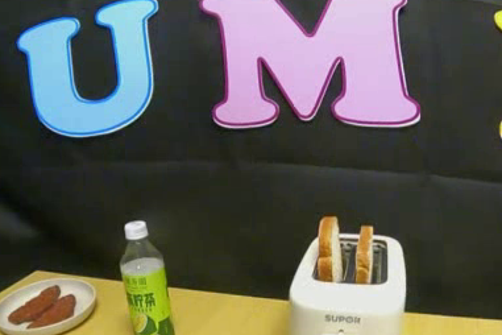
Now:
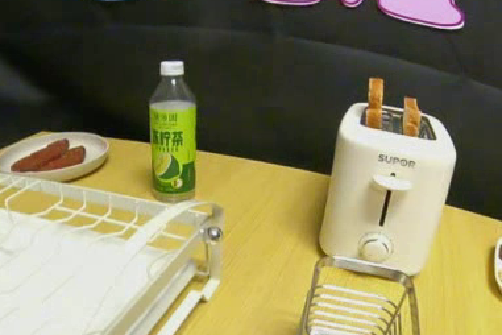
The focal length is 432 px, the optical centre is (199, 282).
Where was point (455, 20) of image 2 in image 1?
[410, 114]
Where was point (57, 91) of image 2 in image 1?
[44, 227]
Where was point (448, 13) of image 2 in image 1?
[403, 108]
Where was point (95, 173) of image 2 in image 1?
[84, 323]
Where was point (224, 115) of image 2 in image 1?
[199, 249]
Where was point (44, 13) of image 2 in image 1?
[21, 150]
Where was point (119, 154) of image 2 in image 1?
[106, 299]
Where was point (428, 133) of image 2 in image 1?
[380, 273]
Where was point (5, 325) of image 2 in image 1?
out of view
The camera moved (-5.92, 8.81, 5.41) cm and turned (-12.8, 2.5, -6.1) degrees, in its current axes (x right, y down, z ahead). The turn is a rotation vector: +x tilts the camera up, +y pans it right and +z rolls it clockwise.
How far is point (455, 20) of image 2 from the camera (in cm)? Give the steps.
In image 1: (410, 114)
Lens distortion: too large to triangulate
Depth by eye: about 46.9 cm
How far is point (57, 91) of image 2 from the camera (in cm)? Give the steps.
In image 1: (44, 227)
Lens distortion: too large to triangulate
Depth by eye: about 79.2 cm
